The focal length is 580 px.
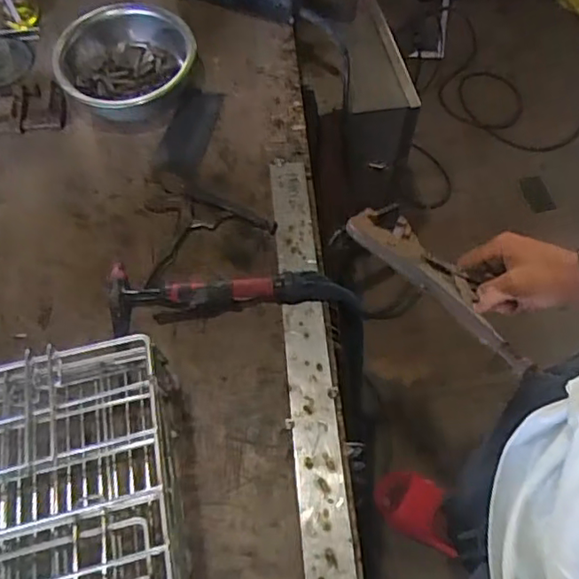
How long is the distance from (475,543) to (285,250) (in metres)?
0.899

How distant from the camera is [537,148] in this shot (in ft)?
5.754

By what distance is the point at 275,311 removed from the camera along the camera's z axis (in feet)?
2.190

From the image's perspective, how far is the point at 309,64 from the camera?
0.902 metres

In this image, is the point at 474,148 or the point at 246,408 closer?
the point at 246,408

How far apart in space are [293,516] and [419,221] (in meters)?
1.246

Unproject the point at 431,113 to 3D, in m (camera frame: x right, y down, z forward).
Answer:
(0.452, -0.563, 1.755)

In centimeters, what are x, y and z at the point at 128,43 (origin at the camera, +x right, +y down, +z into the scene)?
(-23.3, -35.5, 81.0)

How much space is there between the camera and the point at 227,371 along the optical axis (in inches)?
25.77

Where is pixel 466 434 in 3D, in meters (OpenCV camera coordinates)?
(0.408, 0.328, 1.344)

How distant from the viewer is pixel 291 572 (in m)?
0.568

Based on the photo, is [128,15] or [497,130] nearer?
[128,15]

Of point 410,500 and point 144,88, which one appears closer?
point 144,88

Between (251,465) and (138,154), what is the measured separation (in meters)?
0.433

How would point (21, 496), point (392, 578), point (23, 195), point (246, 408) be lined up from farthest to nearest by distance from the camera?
point (392, 578), point (23, 195), point (246, 408), point (21, 496)

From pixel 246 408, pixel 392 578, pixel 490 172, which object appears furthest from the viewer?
pixel 490 172

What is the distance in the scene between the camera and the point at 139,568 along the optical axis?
460 millimetres

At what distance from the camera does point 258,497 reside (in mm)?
595

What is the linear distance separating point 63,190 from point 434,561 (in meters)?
1.030

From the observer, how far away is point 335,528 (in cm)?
57.3

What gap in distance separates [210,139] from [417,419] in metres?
0.850

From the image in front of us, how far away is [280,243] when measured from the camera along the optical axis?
2.288ft

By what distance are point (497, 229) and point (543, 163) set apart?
26.2 cm
